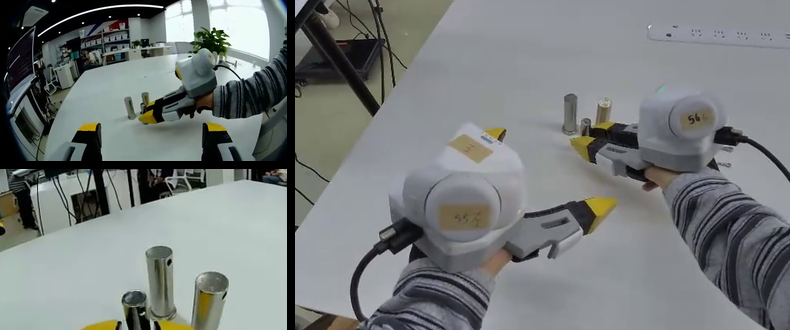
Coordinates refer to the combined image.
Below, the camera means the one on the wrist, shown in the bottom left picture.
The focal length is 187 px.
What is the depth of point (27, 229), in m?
3.092
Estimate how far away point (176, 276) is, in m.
0.204
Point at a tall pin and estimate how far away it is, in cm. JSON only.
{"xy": [160, 280], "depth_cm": 13.2}
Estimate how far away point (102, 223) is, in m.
0.416
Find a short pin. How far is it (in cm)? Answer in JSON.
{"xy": [138, 327], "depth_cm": 9.8}
